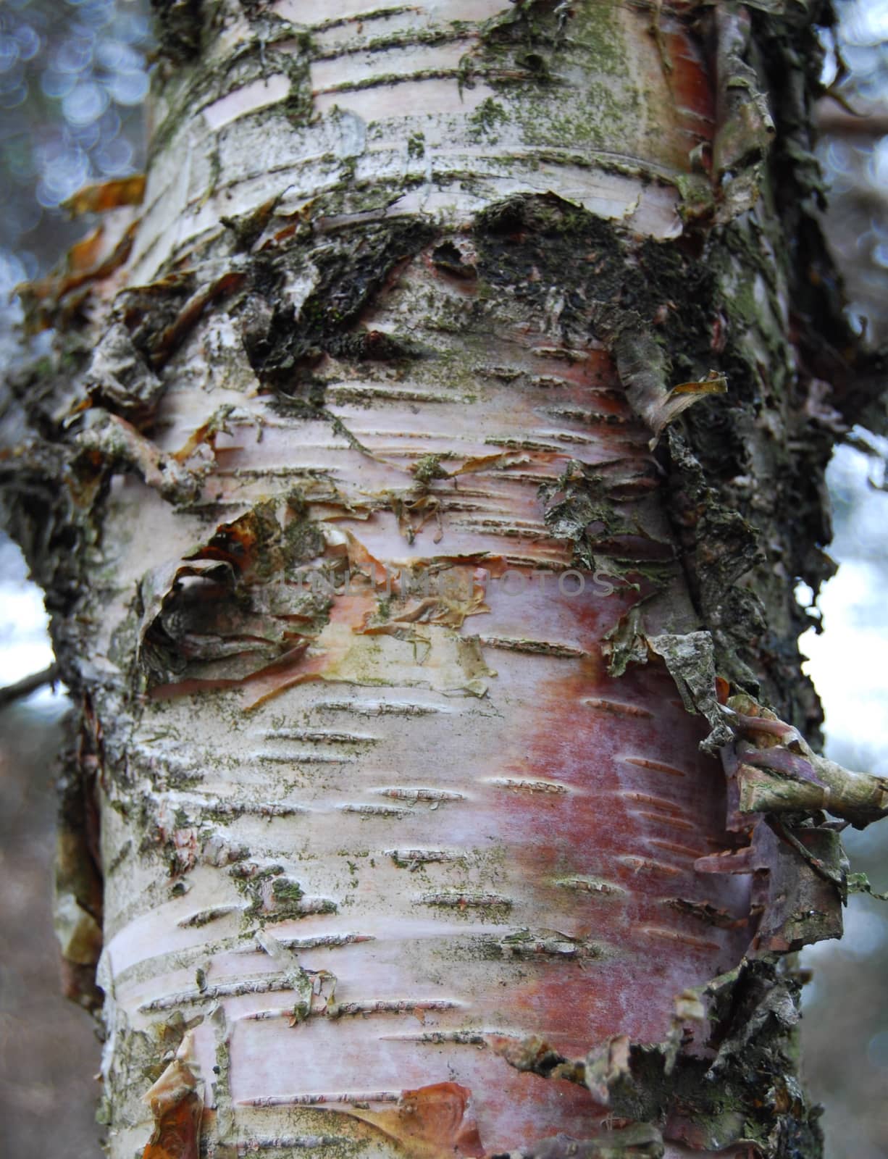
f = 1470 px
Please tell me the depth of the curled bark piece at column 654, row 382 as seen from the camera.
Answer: 43 centimeters
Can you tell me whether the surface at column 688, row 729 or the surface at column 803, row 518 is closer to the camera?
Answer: the surface at column 688, row 729
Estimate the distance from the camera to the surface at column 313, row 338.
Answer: 45 centimeters
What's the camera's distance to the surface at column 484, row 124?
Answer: 46 centimeters
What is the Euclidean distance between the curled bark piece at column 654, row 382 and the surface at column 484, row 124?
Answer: 10 centimeters
